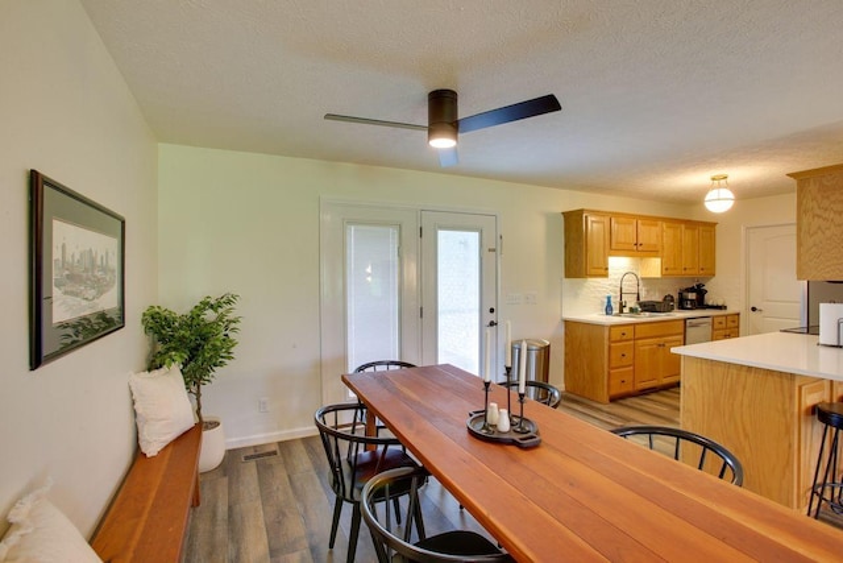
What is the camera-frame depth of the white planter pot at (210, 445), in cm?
287.1
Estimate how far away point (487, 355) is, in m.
1.681
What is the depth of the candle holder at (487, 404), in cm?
166.6
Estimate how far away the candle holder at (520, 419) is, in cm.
163.7
